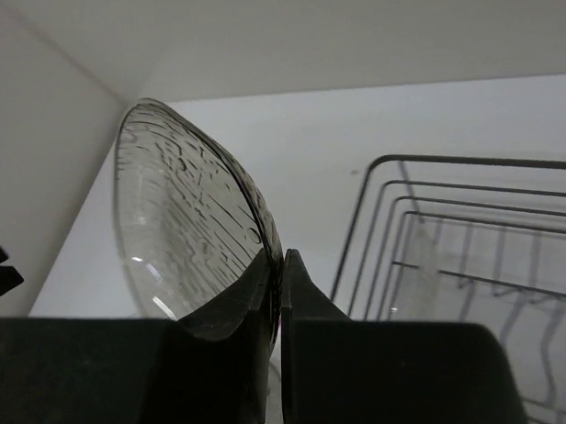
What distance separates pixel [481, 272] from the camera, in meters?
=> Its depth is about 0.361 m.
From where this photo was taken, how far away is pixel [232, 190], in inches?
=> 6.6 in.
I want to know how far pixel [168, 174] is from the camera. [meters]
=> I'd say 0.182 m.
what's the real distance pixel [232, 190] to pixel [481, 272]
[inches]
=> I get 12.1 in.
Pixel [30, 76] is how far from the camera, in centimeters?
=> Approximately 67.7 cm.
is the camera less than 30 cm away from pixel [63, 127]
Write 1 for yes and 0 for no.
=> 0
